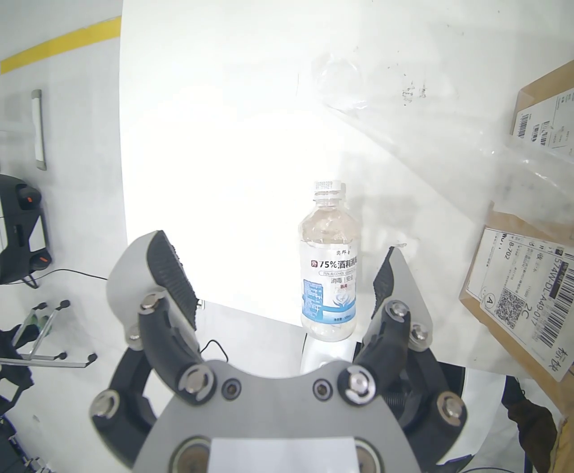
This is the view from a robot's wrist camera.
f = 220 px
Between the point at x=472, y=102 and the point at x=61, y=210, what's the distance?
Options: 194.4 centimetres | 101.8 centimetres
194.4 centimetres
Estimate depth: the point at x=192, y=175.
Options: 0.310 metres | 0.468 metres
0.310 metres
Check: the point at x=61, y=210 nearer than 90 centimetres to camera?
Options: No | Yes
No
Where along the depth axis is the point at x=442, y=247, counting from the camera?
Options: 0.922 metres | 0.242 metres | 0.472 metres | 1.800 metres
0.242 metres
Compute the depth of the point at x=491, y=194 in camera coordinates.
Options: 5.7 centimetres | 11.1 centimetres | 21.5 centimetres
21.5 centimetres
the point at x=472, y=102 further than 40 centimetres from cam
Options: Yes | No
No
